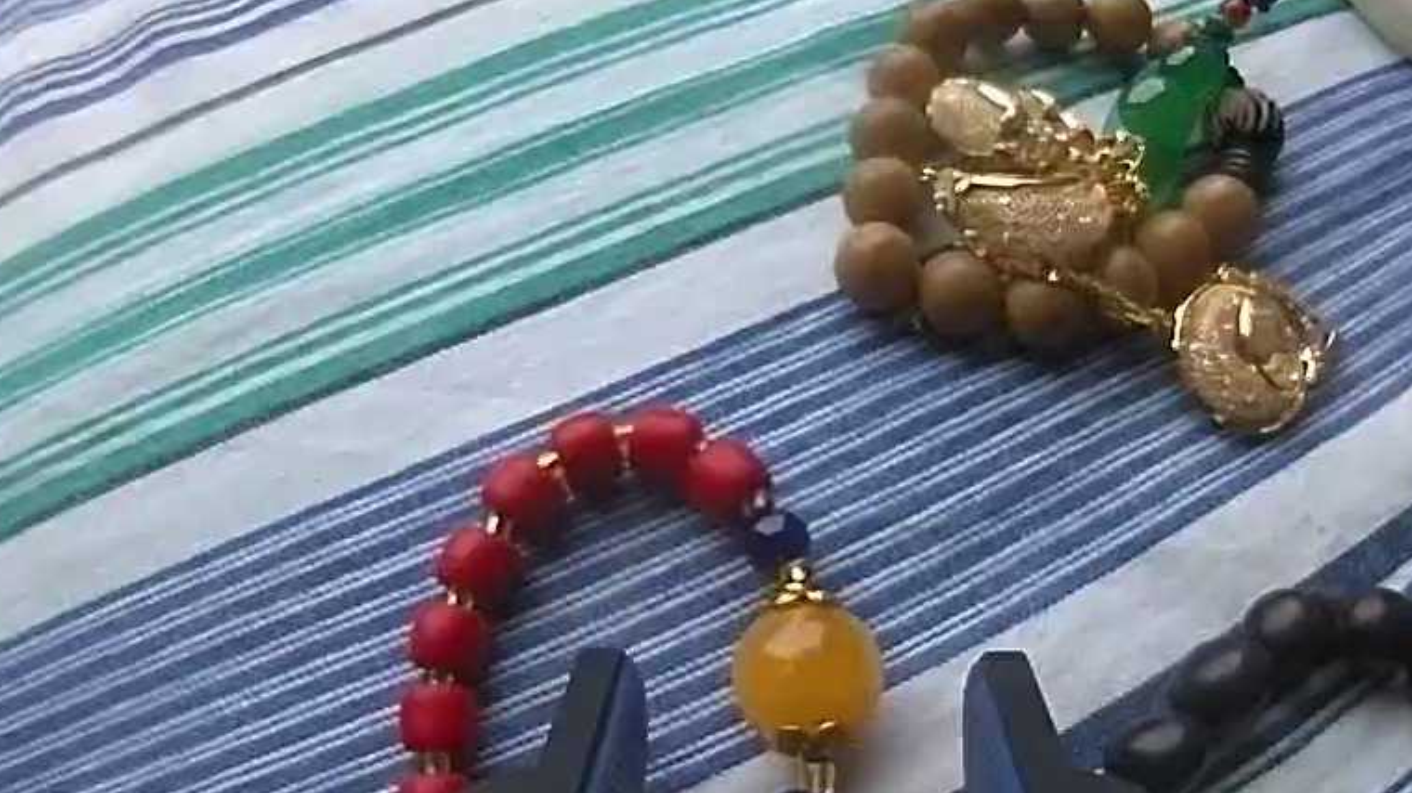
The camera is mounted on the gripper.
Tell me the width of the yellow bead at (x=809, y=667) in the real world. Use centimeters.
1.7 centimeters
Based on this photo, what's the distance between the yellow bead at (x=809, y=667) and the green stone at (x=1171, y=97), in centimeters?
10.5 centimeters
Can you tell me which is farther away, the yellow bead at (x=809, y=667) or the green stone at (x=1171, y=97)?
the green stone
